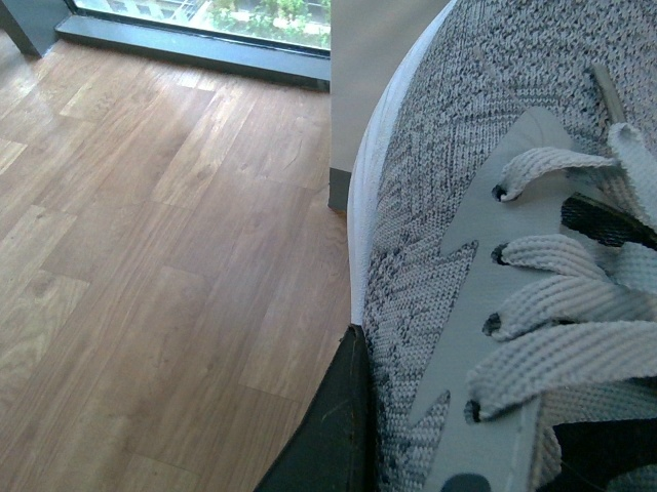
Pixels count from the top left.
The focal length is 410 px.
How far away from the viewer does the laced knit shoe at pixel (x=431, y=255) sit in cm? Just the number. If something is missing from the image, reply none.
=> 8.4
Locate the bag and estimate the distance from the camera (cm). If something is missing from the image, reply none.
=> none
Work out how far the spot at pixel (x=376, y=222) is from the camera's viewpoint. (Unit: cm) Just the number.
=> 10.4
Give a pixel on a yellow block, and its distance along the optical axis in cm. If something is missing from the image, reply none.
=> none
